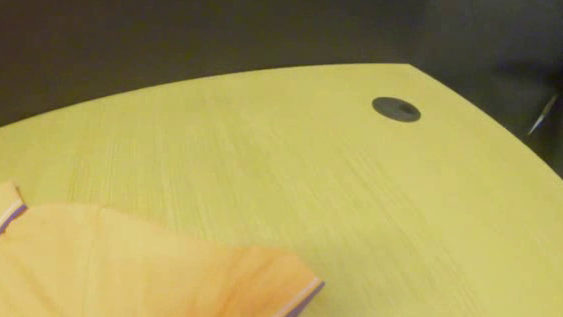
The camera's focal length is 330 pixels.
1. How far does the camera sit from point (232, 57)?
Roughly 36.3 cm from the viewpoint.
2. Say whether point (477, 162) is located less than 60 cm from the camera that shot this. Write 1 for yes and 0 for no.
1
3. dist point (380, 4) to point (109, 151)?
Estimated: 37.8 cm.
4. What distance separates point (131, 185) from the camera?
Around 20.7 cm.
5. I want to know how far point (232, 57) is from point (131, 185).
It comes to 22.8 cm.
6. depth check: point (380, 4) beyond point (109, 151)? Write 1 for yes and 0 for no.
1
7. If you measured from the camera, would point (444, 298) or point (54, 24) be closer?
Point (444, 298) is nearer.
